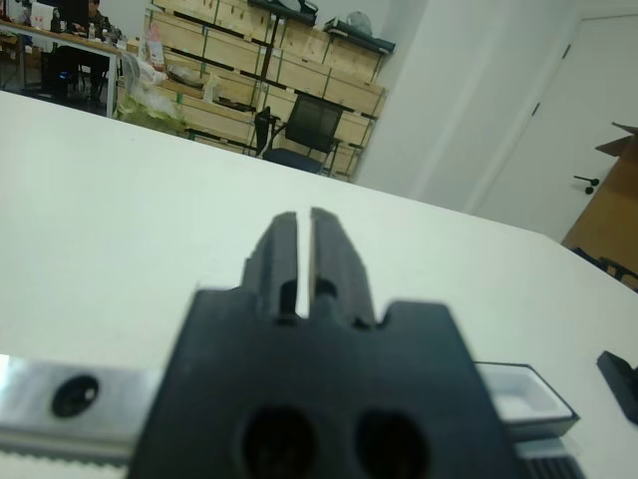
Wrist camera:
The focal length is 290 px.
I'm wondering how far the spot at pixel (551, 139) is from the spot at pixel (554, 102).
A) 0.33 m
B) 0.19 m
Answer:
A)
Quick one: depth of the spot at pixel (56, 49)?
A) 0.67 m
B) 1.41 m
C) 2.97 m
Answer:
C)
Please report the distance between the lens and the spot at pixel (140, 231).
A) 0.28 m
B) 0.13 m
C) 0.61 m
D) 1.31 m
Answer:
A)
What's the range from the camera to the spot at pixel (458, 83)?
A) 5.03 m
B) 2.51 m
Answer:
B)
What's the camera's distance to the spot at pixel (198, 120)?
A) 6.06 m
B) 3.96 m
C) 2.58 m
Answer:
C)
